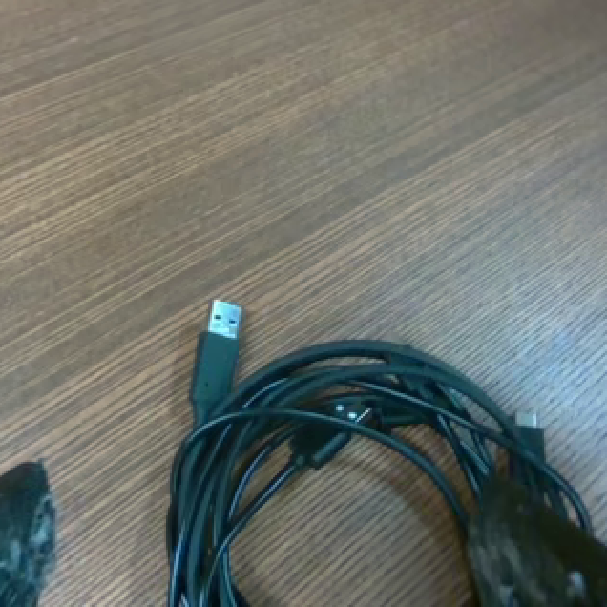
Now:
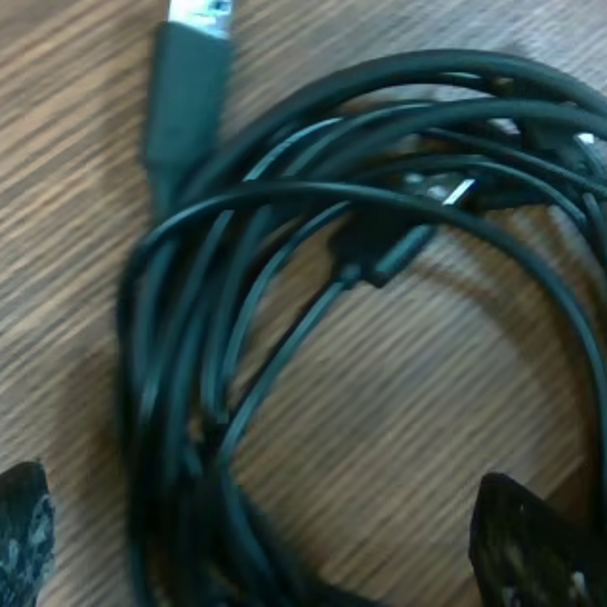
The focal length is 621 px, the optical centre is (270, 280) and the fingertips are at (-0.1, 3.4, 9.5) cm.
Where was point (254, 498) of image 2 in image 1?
[244, 596]
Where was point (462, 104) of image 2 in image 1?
[364, 367]
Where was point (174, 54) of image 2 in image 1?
[208, 346]
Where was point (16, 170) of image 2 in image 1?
[127, 405]
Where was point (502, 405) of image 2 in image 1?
[409, 552]
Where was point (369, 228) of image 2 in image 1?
[311, 435]
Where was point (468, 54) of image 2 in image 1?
[365, 342]
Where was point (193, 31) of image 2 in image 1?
[218, 335]
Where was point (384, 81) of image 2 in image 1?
[321, 356]
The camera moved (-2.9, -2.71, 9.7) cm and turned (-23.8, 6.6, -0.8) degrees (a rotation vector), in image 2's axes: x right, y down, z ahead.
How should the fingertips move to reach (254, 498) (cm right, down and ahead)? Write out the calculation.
Same point in image 1: (244, 596)
Lens distortion: small
Without the rotation = (244, 596) rotated by (23.8, -6.6, 0.8) degrees = (175, 315)
Shift in y = 315 - 498 = -183 px
Pixels from centre = 315 - 280 = 35 px
Depth = (focal length * move down - pixels from centre * move ahead) / shift = (621 * (-2.71) - 35 * 9.7) / (-183) = (-1682.91 - 339.5) / (-183) = -2022.41 / (-183) = 11.1 cm
Right of the camera = (x - centre x) * depth / focal length = (254 - 270) * 11.1 / 621 = -0.3 cm
Down from the camera = (y - centre y) * depth / focal length = (498 - 280) * 11.1 / 621 = 3.9 cm
Offset = (right, down, depth) - fingertips = (-0.3, 3.9, 11.1) - (-0.1, 3.4, 9.5) = (-0.2, 0.5, 1.6) cm
Would the fingertips close on that exact spot? maybe
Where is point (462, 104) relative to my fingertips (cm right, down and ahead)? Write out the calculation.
Same point in image 1: (364, 367)
Lens distortion: small
Without the rotation = (364, 367) rotated by (23.8, -6.6, 0.8) degrees = (293, 105)
Shift in x = 293 - 462 = -169 px
Pixels from centre = 293 - 270 = 23 px
Depth = (focal length * move right - pixels from centre * move ahead) / shift = (621 * (-2.9) - 23 * 9.7) / (-169) = (-1800.9 - 223.1) / (-169) = -2024 / (-169) = 12.0 cm
Right of the camera = (x - centre x) * depth / focal length = (462 - 270) * 12.0 / 621 = 3.7 cm
Down from the camera = (y - centre y) * depth / focal length = (104 - 280) * 12.0 / 621 = -3.4 cm
Offset = (right, down, depth) - fingertips = (3.7, -3.4, 12.0) - (-0.1, 3.4, 9.5) = (3.8, -6.8, 2.5) cm
Would the fingertips close on that exact spot? no
